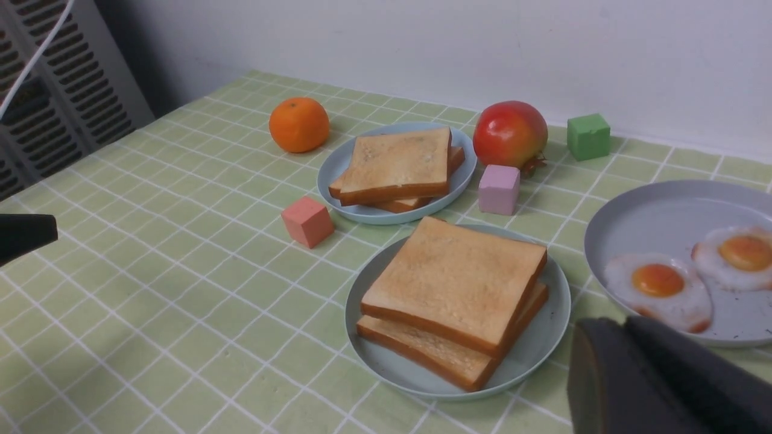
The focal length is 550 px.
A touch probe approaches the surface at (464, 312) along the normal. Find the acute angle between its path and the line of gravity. 3 degrees
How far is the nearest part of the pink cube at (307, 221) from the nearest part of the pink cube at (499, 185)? 15 cm
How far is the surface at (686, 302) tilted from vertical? 86 degrees
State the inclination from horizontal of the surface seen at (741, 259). 11 degrees
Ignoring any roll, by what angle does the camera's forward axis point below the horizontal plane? 38 degrees
